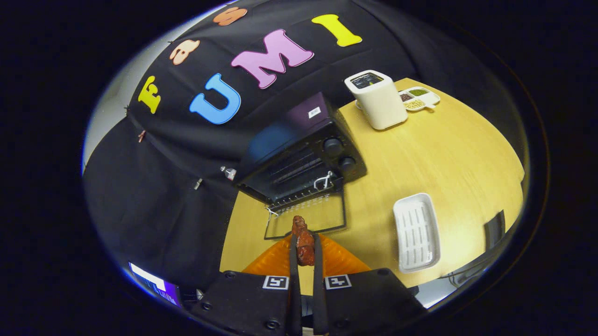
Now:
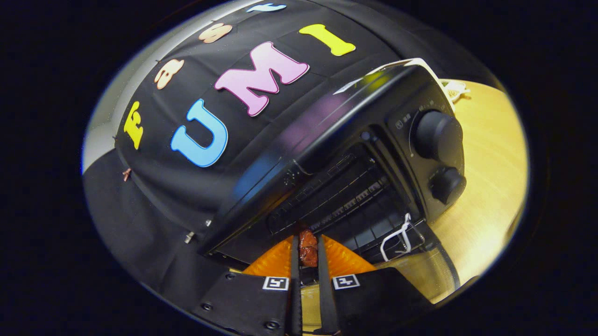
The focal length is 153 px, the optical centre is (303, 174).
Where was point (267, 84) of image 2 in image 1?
[277, 66]
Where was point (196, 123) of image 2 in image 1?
[213, 91]
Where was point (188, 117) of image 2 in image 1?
[207, 87]
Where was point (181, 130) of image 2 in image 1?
[200, 96]
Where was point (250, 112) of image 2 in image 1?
[260, 85]
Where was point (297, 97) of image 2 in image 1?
[299, 77]
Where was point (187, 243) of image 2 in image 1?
[196, 189]
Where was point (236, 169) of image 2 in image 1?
[244, 127]
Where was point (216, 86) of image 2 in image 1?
[232, 63]
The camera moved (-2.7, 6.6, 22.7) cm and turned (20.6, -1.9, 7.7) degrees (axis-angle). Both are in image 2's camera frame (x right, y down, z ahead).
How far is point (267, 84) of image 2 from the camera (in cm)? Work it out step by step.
Same point in image 1: (277, 66)
Lens distortion: too large to triangulate
Depth by eye ≈ 52.9 cm
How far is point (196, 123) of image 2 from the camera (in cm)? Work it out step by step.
Same point in image 1: (213, 91)
Lens distortion: too large to triangulate
Depth by eye ≈ 55.4 cm
